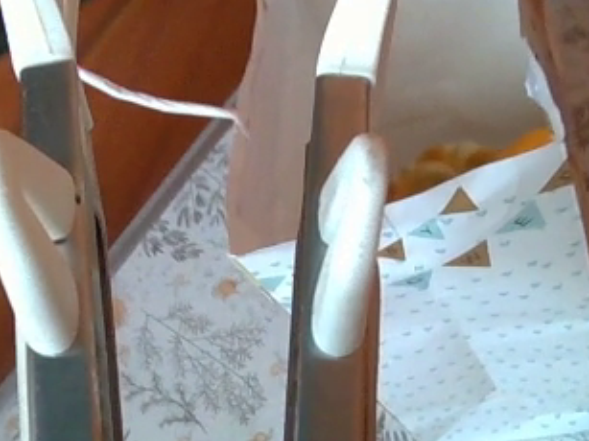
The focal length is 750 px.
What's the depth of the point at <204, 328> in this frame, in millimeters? 585mm or so.
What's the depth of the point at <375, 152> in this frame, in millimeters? 86mm or so.
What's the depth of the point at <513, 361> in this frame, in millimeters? 367mm or so.
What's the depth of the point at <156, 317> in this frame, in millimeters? 610mm or so.
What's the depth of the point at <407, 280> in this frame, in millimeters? 286mm or so.
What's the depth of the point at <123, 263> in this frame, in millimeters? 660mm or so.
